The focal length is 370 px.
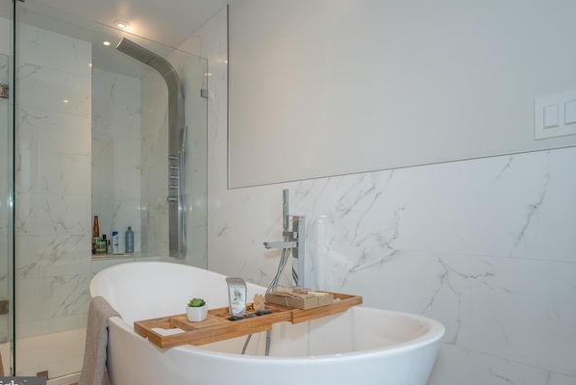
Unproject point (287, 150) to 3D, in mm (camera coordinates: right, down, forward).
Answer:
(-5, -219, 1953)

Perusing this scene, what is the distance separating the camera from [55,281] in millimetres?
2078

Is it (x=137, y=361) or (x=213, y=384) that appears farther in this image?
(x=137, y=361)

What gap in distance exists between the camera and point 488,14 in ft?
3.93

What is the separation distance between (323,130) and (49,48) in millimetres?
1613

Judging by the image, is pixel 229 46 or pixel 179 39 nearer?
pixel 229 46

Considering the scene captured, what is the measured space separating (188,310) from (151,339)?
0.26 meters

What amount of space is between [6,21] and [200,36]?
141cm

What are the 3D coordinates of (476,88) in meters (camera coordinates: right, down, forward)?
(0.61, -0.34, 1.21)

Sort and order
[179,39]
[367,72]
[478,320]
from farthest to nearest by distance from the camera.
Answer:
[179,39], [367,72], [478,320]

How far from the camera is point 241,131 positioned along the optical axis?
7.59 ft

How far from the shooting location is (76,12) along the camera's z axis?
263 centimetres

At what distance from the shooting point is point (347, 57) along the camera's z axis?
165cm

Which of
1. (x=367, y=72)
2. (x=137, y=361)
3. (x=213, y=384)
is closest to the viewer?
(x=213, y=384)

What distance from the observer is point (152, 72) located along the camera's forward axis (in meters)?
2.61

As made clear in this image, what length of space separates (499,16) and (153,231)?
223 cm

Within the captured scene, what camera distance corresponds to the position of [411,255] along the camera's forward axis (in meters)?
1.36

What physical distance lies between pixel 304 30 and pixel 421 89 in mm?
793

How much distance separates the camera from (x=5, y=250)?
8.79 feet

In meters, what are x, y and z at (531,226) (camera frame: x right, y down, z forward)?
(0.71, 0.10, 1.08)

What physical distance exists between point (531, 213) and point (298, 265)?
3.06 feet

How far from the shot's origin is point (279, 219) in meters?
1.97

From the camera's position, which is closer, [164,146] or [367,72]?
[367,72]
